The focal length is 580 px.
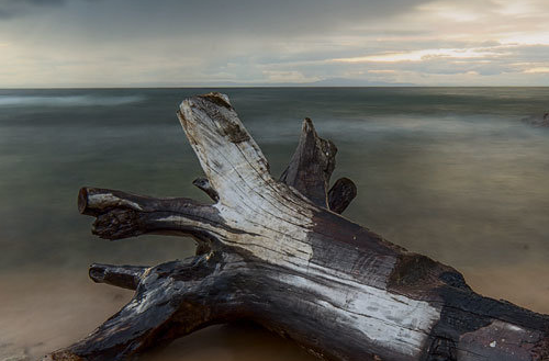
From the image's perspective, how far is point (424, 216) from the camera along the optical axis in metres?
8.74

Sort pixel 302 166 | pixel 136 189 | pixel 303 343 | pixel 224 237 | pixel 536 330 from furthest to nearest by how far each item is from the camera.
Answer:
pixel 136 189
pixel 302 166
pixel 224 237
pixel 303 343
pixel 536 330

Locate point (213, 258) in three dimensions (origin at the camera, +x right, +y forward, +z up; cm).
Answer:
(-38, 398, -53)

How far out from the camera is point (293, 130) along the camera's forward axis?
85.1 ft

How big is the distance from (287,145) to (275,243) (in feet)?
52.6

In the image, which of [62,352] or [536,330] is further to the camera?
[62,352]

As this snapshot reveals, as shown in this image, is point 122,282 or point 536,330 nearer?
point 536,330

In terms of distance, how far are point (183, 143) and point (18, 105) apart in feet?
117

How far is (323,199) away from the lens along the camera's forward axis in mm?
4548

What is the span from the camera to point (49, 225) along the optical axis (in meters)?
9.06

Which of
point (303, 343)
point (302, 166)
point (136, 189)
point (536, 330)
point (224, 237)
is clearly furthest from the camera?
point (136, 189)

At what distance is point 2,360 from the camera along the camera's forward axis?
437 cm

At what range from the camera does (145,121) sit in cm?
3122

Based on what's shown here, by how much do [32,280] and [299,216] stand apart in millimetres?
4124

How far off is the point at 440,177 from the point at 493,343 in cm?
1053

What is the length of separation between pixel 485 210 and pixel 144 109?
3650cm

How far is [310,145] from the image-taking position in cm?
480

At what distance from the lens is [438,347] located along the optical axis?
2611 millimetres

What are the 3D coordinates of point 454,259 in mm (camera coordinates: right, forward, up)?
(2181, 6680, -959)

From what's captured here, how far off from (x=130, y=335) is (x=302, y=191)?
1.63 metres

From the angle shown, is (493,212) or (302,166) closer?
(302,166)

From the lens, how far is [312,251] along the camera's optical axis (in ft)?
11.4

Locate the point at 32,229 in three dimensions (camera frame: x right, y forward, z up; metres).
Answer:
(-3.34, 8.92, -0.74)
